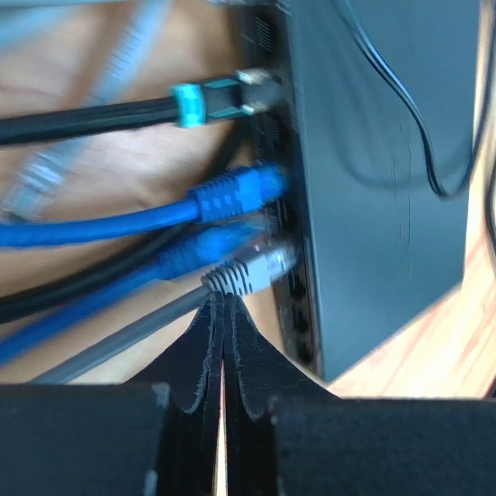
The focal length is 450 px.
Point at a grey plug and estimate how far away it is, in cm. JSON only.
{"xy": [250, 269], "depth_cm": 15.2}
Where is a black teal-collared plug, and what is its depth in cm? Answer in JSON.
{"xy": [224, 98], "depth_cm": 13.9}
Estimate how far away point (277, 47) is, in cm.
13.8
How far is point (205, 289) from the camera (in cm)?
15.8
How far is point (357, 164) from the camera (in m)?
0.166
